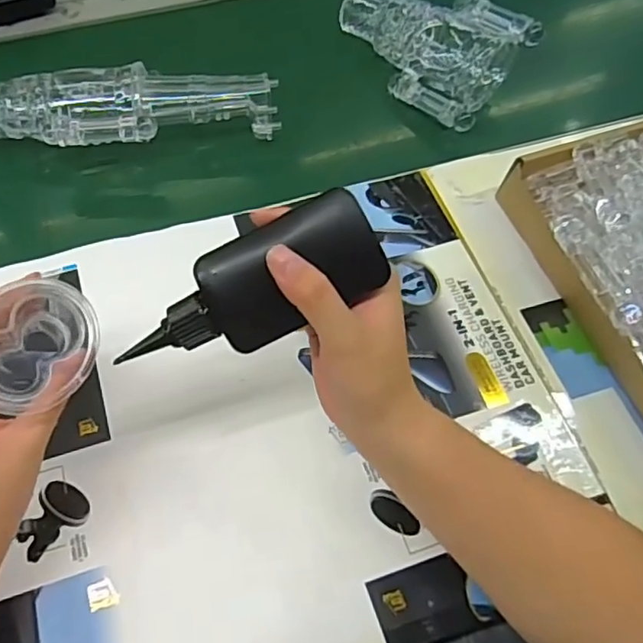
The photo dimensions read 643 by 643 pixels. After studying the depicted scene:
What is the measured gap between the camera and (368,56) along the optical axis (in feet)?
2.114

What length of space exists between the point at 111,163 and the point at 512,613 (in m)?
0.477

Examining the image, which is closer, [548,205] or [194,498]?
[194,498]

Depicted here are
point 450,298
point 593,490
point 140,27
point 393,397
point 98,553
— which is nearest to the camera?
point 393,397

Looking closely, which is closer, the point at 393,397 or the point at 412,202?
the point at 393,397

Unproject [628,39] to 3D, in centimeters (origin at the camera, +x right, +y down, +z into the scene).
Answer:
(68.1, -64.0, 136.0)

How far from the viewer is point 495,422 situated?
0.477m

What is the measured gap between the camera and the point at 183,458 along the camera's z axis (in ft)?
1.394

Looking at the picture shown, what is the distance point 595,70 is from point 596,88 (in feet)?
0.145

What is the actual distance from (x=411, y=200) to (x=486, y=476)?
0.929ft

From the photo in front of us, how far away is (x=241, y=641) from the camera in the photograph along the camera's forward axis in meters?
0.391

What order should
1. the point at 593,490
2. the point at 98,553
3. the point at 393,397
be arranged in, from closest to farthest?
the point at 393,397
the point at 98,553
the point at 593,490

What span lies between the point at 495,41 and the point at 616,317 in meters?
0.287

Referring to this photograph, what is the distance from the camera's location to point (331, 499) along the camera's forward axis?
16.82 inches

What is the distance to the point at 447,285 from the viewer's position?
517mm

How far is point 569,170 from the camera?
51.4 centimetres

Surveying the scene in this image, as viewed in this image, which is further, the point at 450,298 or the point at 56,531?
the point at 450,298

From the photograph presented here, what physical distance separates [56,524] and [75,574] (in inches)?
1.32

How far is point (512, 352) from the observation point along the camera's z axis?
0.501 meters

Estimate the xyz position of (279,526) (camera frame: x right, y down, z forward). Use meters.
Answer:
(-0.031, 0.134, 0.418)

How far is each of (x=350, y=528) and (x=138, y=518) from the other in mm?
141

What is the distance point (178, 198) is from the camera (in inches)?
23.40

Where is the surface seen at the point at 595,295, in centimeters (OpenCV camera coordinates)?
(19.7, -2.3, 46.7)
